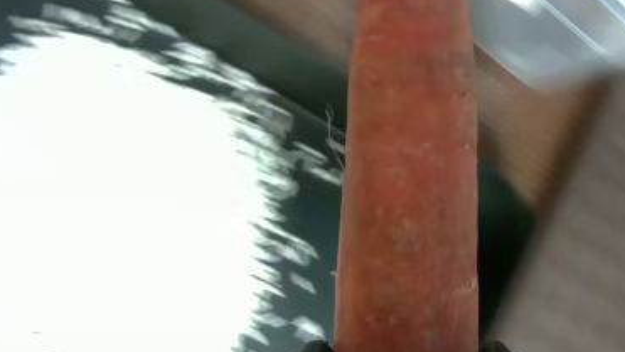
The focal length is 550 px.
Operator: Distance of point (x=71, y=325) relative to point (x=373, y=298), in cm? Just the number.
Robot: 18.1
Operator: camera to point (x=373, y=298) distance pls
(Unit: cm) Just the number.
Robot: 7.7
Operator: Quick one: depth of point (x=17, y=282), in cm? Just the number.
Robot: 22.3
